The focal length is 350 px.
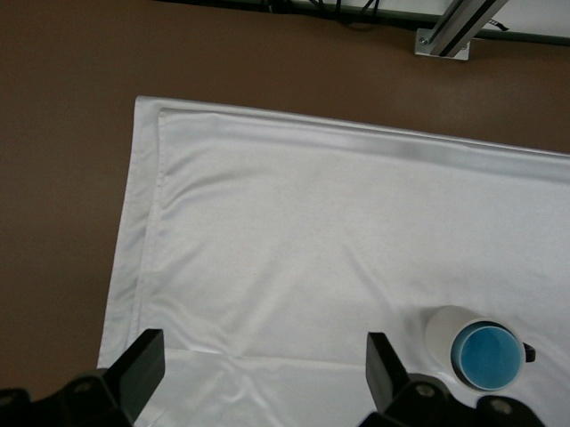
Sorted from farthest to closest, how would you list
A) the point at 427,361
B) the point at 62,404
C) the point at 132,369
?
the point at 427,361, the point at 132,369, the point at 62,404

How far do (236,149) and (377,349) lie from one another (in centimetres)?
42.4

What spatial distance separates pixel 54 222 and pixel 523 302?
70.4cm

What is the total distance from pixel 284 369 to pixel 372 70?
46.2cm

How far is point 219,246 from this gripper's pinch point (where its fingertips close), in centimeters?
35.7

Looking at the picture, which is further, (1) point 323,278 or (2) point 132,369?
(1) point 323,278

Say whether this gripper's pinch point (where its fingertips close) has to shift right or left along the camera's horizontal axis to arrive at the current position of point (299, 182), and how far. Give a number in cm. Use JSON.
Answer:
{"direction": "right", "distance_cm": 2.8}

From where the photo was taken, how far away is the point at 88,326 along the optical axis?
1.665ft

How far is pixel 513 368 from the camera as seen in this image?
416 millimetres

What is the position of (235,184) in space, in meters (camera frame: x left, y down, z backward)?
(0.077, -0.049, -0.512)

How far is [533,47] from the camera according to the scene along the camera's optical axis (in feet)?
1.682

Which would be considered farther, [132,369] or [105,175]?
[105,175]

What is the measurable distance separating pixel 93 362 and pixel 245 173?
1.172ft

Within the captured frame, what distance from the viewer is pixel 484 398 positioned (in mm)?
100

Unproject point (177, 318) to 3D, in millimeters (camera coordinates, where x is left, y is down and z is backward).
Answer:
(162, 148, -505)

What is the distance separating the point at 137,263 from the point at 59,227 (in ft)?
0.436

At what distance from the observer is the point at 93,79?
524 millimetres

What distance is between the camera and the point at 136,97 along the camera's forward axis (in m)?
0.519

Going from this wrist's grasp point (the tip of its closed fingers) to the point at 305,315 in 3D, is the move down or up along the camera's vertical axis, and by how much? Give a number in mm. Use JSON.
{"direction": "down", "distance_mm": 81}

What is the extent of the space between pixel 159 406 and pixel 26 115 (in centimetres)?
48.2

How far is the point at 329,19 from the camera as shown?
1.713 ft

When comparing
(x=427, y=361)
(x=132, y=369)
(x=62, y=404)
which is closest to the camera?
(x=62, y=404)

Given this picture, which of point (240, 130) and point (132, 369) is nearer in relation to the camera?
point (132, 369)

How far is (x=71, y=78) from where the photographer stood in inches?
20.64

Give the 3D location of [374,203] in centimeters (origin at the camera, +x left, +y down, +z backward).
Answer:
(-12.7, -2.1, -50.8)

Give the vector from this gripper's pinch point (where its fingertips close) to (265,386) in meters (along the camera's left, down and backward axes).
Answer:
(0.022, 0.184, -0.335)

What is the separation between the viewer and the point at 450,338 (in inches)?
16.76
